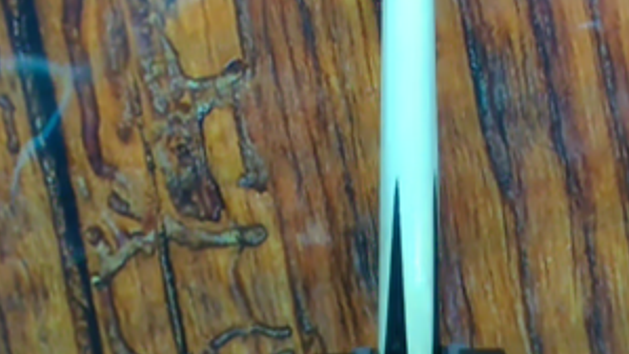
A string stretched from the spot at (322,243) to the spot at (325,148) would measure 3.1cm.
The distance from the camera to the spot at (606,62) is 29.8cm.
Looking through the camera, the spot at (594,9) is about 29.4cm away.
